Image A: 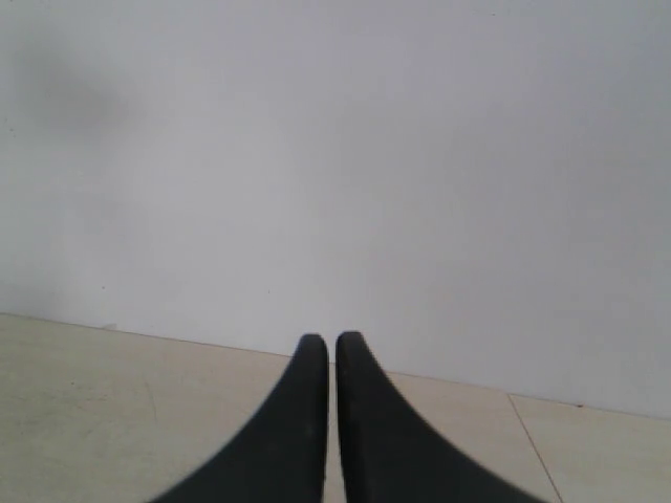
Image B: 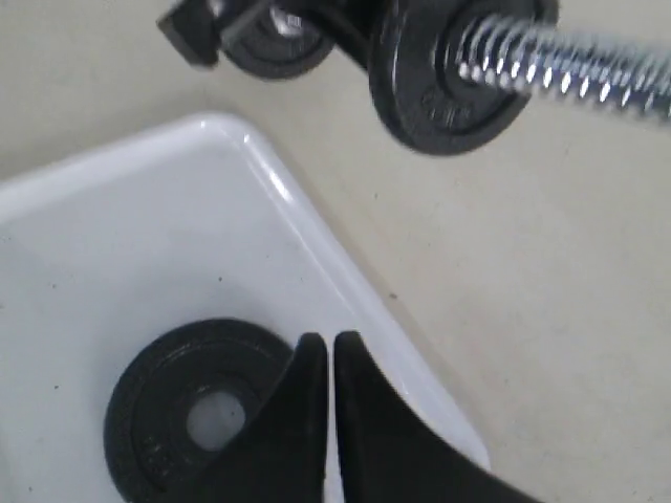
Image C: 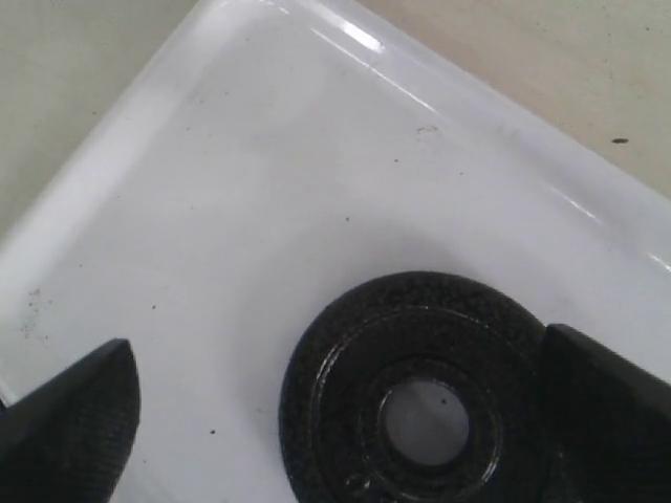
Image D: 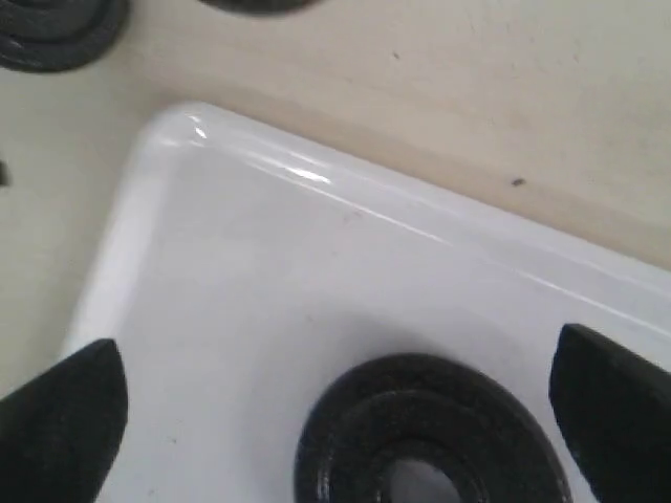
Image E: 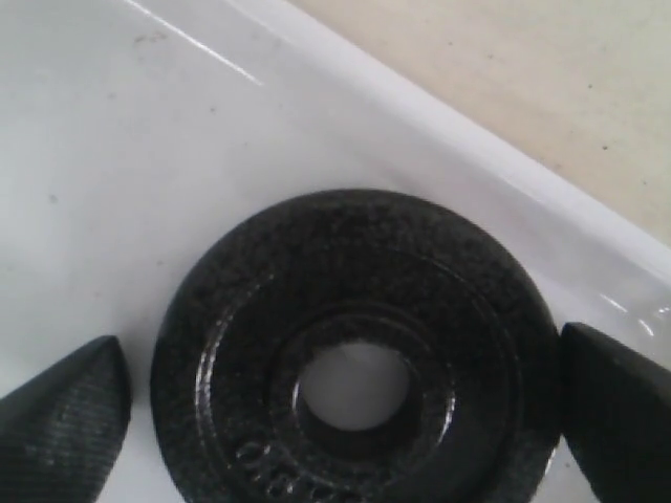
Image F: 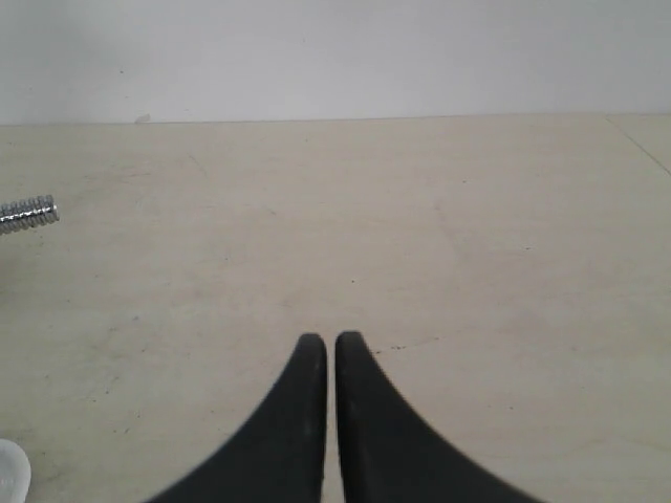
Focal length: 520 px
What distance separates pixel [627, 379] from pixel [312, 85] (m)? 0.455
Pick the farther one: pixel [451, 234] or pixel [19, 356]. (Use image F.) pixel [451, 234]
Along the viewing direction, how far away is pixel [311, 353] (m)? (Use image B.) 0.104
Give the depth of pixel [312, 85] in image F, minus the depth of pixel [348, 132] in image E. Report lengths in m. 0.515
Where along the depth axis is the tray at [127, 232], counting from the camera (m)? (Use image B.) 0.278
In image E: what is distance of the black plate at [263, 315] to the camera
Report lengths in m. 0.105
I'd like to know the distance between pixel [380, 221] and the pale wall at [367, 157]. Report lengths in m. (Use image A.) 0.086
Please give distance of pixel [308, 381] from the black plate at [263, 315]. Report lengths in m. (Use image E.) 0.021
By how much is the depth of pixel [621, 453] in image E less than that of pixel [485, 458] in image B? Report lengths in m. 0.156
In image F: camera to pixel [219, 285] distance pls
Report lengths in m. 0.398
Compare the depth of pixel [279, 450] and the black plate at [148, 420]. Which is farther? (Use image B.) black plate at [148, 420]
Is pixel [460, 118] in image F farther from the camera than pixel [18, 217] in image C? yes
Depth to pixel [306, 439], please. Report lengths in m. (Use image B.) 0.074
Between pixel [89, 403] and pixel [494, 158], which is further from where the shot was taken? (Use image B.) pixel [494, 158]
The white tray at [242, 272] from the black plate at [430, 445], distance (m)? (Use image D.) 0.099
